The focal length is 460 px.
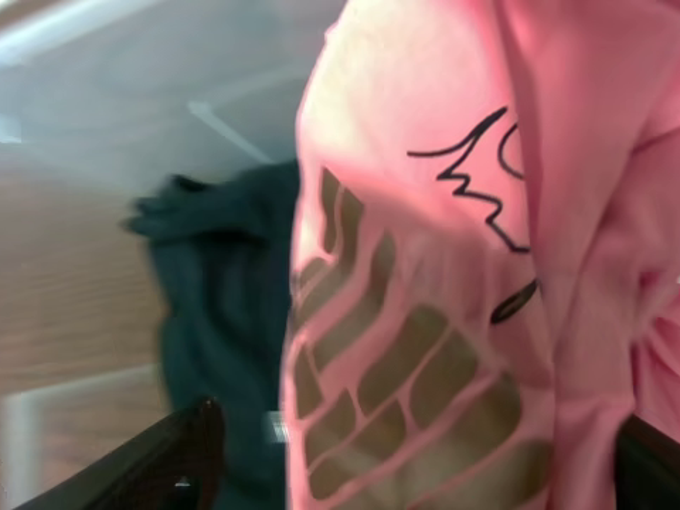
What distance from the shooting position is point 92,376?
11.41 inches

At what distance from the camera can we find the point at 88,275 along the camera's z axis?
302 mm

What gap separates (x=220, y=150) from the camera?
0.879 feet

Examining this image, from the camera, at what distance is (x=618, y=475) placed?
0.241 ft

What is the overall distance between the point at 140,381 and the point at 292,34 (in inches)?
8.36

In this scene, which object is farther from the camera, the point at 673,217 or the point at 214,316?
the point at 214,316

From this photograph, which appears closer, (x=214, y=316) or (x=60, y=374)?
(x=214, y=316)

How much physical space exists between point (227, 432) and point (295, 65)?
18.6 centimetres

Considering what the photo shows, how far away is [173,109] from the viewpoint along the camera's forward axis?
0.288 metres

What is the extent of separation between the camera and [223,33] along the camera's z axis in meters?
0.278

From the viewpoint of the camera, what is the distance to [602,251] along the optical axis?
9.8 cm

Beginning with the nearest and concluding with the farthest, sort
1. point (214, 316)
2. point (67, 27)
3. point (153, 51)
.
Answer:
point (214, 316) < point (153, 51) < point (67, 27)

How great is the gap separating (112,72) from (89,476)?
0.312 m

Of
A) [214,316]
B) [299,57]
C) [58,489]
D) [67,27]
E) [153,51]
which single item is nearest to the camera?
[58,489]

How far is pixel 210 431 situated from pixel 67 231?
272 millimetres

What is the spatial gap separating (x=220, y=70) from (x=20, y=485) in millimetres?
283

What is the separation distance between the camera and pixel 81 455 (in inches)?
11.26

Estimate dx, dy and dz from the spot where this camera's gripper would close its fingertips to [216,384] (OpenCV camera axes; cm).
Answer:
(-5.6, 1.6, 8.9)

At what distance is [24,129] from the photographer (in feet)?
1.141

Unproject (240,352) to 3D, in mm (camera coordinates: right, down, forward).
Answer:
(-38, 37, 181)

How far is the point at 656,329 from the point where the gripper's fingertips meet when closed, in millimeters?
69

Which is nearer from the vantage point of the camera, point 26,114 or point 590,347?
point 590,347

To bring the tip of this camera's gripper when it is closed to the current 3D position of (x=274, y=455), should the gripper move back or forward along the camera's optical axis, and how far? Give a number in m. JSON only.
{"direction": "forward", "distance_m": 0.077}

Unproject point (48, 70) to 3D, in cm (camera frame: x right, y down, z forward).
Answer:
(-20.4, -13.0, 34.4)

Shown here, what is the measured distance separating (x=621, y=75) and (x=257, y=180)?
128mm

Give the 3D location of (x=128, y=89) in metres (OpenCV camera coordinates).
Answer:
(-0.134, -0.105, 0.307)

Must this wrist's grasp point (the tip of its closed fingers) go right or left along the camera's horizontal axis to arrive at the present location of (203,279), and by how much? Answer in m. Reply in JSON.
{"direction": "left", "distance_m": 0.064}
